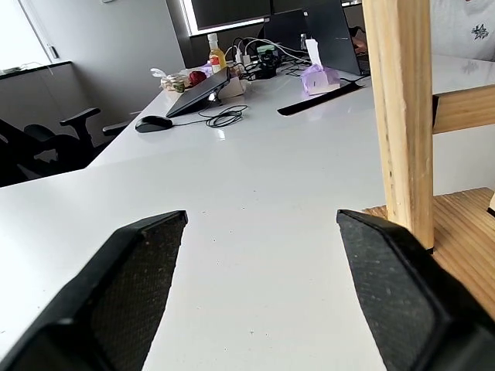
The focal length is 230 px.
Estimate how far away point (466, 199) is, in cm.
23.7
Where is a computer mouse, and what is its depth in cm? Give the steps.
Position in the image: (150, 124)
Endpoints: (136, 124), (172, 124)
Size in pixels = 172 - 136 = 36 px
True size ≈ 9.7 cm
Depth = focal length × true size / size in pixels = 230 × 9.7 / 36 = 62.0 cm
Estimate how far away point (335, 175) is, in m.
0.348
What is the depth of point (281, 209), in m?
0.304
